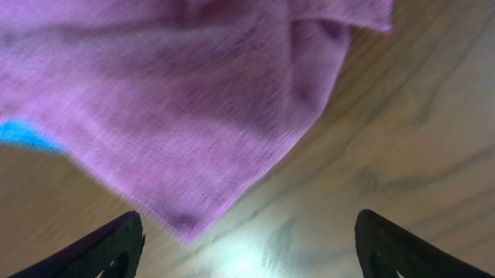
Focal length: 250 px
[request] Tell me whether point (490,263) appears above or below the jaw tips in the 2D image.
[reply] Point (490,263) appears below the jaw tips in the 2D image.
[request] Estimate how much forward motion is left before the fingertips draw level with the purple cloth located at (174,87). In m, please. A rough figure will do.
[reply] The purple cloth located at (174,87) is 0.07 m ahead.
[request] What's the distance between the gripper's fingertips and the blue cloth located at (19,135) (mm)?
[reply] Distance is 170 mm.
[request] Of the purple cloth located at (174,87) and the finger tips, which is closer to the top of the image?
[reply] The purple cloth located at (174,87) is nearer the top of the image than the finger tips.
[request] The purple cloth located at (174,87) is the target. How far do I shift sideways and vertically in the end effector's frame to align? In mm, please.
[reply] The alignment correction needed for the purple cloth located at (174,87) in gripper coordinates is 40 mm left and 38 mm up.
